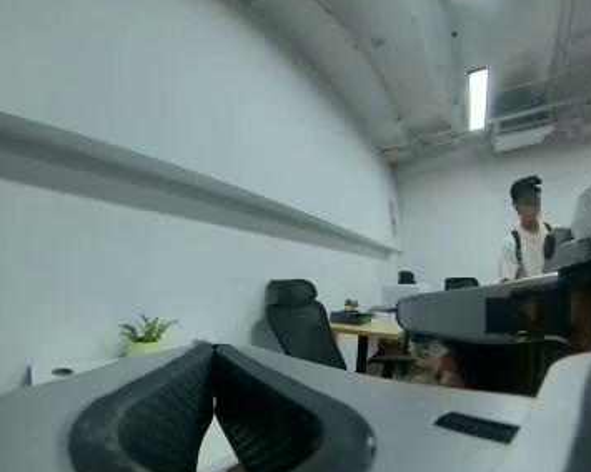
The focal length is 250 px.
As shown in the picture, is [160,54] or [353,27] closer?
[160,54]

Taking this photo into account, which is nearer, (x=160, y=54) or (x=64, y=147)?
(x=64, y=147)

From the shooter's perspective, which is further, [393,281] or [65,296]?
[393,281]

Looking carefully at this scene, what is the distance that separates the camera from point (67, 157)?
58.6 centimetres

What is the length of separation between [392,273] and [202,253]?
4018 millimetres

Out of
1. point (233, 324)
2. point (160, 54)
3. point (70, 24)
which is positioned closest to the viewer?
point (70, 24)

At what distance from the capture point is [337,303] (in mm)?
2312

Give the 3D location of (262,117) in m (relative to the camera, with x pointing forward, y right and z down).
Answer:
(1.366, -0.164, -0.688)

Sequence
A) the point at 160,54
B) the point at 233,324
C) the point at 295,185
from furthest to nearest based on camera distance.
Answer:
the point at 295,185
the point at 233,324
the point at 160,54

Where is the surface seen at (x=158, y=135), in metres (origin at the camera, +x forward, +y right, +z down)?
(0.761, -0.469, -0.368)

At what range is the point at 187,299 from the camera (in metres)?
0.984

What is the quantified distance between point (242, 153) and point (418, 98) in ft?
10.714

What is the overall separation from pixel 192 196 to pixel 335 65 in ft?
7.672

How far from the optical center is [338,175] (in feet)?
7.443

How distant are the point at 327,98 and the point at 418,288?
7.130 ft

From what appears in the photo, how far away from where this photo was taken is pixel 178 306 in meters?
0.944

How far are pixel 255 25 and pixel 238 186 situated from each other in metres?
1.428

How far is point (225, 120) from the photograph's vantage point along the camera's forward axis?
1086mm

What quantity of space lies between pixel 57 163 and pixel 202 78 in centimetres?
75.8

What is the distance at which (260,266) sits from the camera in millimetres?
1437

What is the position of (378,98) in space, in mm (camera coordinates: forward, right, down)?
(3059, 1137, -1697)

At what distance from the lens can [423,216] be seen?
15.096 feet

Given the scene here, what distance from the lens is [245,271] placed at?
132.6 centimetres
